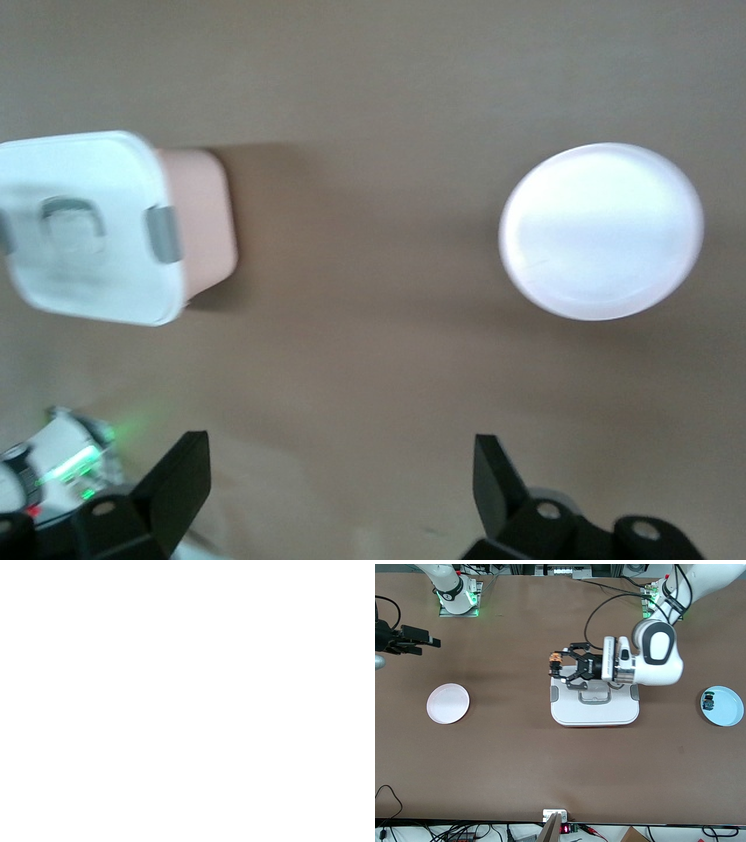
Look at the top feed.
In the wrist camera image, what side-to-side and up-down translation aligns the tool tip with the pink plate seen at (x=600, y=230)? Use inches.
Answer:
right: 9.9 in, up: 3.1 in
How far away does the pink plate seen at (x=600, y=230) sit from the point where this was shot? Use inches.
Answer:
18.7 in
